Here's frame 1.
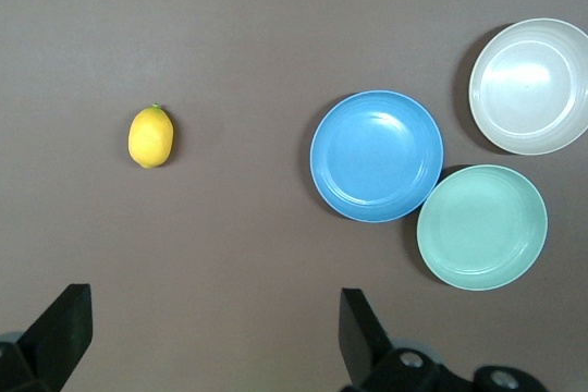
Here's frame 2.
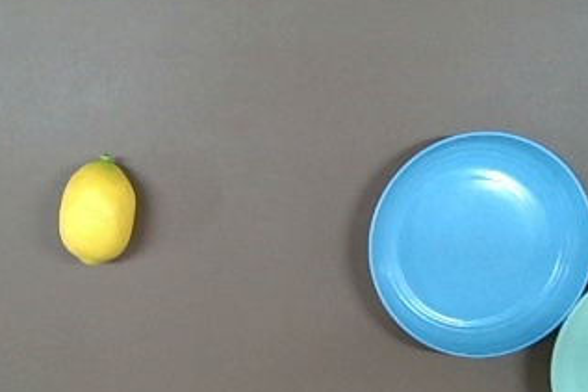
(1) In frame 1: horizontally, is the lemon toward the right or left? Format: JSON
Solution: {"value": "left"}
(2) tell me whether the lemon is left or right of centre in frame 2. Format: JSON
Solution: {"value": "left"}
